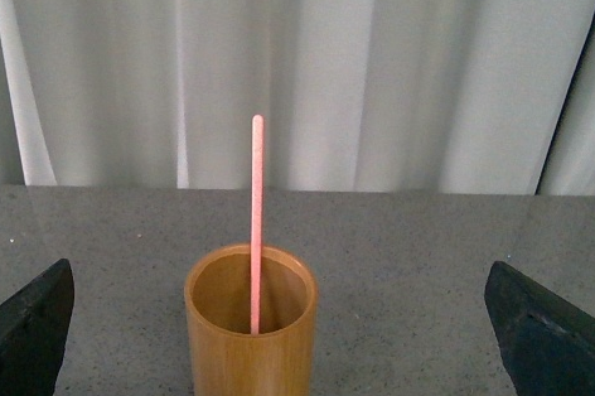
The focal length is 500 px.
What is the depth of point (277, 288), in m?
0.347
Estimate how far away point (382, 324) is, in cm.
45.4
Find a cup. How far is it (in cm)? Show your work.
Pixel: (251, 378)
Edges: (190, 350), (311, 350)
Size in the image = 311 - 190 = 121 px
Physical size: about 7.5 cm
Distance from the camera = focal length * physical size / size in the image = 500 * 7.5 / 121 = 31.0 cm
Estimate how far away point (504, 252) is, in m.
0.538
